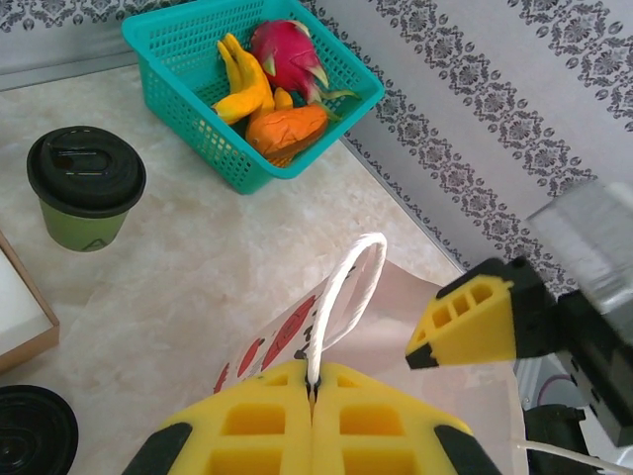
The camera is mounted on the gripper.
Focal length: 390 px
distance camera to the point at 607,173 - 57.3 cm
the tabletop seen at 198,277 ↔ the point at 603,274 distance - 40.3 cm
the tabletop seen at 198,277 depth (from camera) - 44.9 cm
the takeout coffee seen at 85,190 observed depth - 30.4 cm
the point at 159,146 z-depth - 50.7 cm
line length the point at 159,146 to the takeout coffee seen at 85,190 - 22.1 cm
